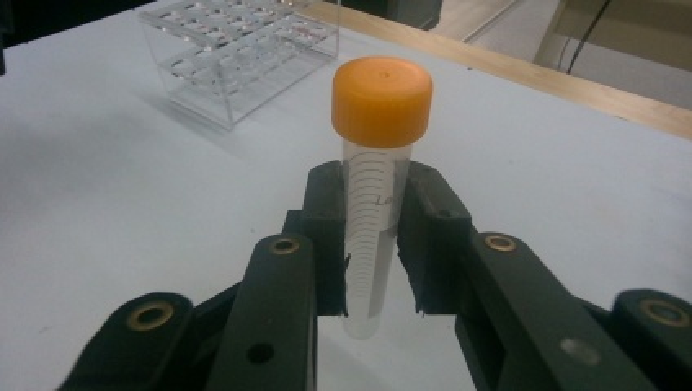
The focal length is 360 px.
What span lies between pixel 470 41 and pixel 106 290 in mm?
2154

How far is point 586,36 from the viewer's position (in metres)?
1.192

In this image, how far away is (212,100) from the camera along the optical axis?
0.303 m

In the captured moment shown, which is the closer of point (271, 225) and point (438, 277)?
point (438, 277)

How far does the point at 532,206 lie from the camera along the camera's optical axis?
0.798ft

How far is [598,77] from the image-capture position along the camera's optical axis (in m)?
1.739

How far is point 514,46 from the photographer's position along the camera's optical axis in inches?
76.51

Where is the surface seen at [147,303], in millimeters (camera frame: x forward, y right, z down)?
(57, -32, 18)

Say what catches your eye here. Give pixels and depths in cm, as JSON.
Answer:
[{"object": "orange-capped tube", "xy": [374, 196], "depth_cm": 7.7}]

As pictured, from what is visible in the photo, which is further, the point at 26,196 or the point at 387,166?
the point at 26,196

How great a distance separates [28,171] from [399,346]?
278 millimetres

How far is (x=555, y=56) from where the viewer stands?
1315 millimetres

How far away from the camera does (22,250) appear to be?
0.207 metres

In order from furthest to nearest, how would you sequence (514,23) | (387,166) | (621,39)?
(514,23)
(621,39)
(387,166)

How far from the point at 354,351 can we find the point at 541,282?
133 millimetres

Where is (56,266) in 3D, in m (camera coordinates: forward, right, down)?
(0.201, -0.165, 0.041)

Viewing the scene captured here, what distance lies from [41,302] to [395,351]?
0.614 ft

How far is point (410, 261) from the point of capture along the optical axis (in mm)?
84
